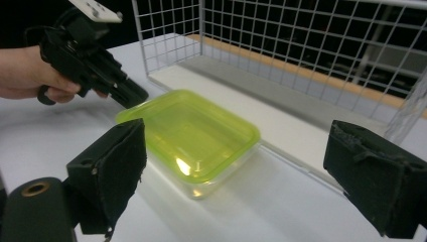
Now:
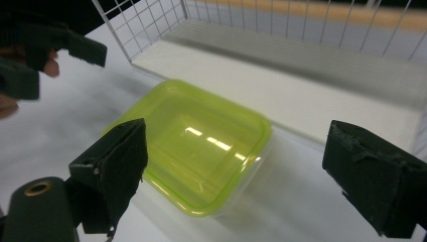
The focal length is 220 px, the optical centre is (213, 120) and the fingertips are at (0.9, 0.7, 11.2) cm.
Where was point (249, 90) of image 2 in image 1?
[244, 113]
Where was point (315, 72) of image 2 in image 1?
[299, 111]
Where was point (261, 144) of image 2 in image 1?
[249, 145]
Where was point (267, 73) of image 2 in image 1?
[261, 104]
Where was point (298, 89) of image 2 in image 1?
[284, 120]
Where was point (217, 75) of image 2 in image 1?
[219, 97]
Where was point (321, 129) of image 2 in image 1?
[299, 151]
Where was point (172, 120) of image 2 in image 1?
[178, 119]
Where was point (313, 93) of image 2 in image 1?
[296, 125]
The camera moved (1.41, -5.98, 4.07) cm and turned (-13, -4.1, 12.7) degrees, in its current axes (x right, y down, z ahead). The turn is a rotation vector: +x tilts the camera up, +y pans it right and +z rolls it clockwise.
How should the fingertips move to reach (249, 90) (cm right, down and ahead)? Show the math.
Same point in image 1: (244, 113)
Lens distortion: small
With the camera's turn undone = (244, 113) rotated by (13, 4.1, -12.7) degrees = (254, 53)
Disparity in y = 53 − 90 = -37 px
Pixels from centre = 53 − 120 = -67 px
Depth = (focal length × move down − pixels from centre × move ahead) / disparity = (220 × (-5.98) − (-67) × 4.07) / (-37) = (-1315.6 − (-272.69)) / (-37) = -1042.91 / (-37) = 28.2 cm
Right of the camera = (x − centre x) × depth / focal length = (249 − 213) × 28.2 / 220 = 4.6 cm
Down from the camera = (y − centre y) × depth / focal length = (90 − 120) × 28.2 / 220 = -3.8 cm
Offset = (right, down, depth) − fingertips = (4.6, -3.8, 28.2) − (0.9, 0.7, 11.2) = (3.7, -4.5, 17.0) cm
Between the fingers? no
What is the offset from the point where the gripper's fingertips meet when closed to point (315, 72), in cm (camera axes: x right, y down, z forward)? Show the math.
Same point in image 1: (299, 111)
Lens distortion: small
With the camera's turn undone = (299, 111) rotated by (13, 4.1, -12.7) degrees = (312, 36)
Disparity in y = 36 − 72 = -36 px
Pixels from centre = 36 − 120 = -84 px
Depth = (focal length × move down − pixels from centre × move ahead) / disparity = (220 × (-5.98) − (-84) × 4.07) / (-36) = (-1315.6 − (-341.88)) / (-36) = -973.72 / (-36) = 27.0 cm
Right of the camera ≈ 12.7 cm
Down from the camera ≈ -6.1 cm
Offset = (right, down, depth) − fingertips = (12.7, -6.1, 27.0) − (0.9, 0.7, 11.2) = (11.8, -6.8, 15.8) cm
Between the fingers? no
